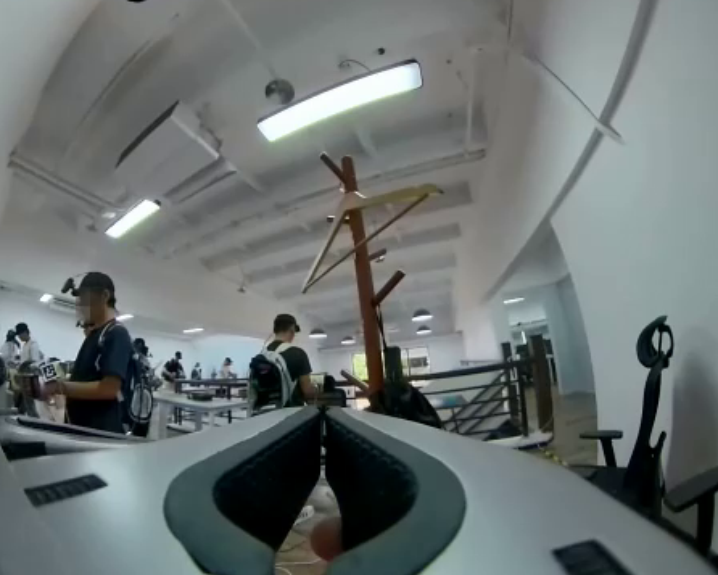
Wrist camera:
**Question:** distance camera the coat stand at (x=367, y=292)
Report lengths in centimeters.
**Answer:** 49.5

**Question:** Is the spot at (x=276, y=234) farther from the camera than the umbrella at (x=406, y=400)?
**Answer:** Yep

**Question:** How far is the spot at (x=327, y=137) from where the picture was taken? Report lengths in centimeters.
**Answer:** 237.7

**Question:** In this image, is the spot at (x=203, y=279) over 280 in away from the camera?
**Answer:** Nope

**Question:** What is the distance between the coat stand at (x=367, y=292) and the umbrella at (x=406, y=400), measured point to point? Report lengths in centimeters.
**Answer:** 21.9

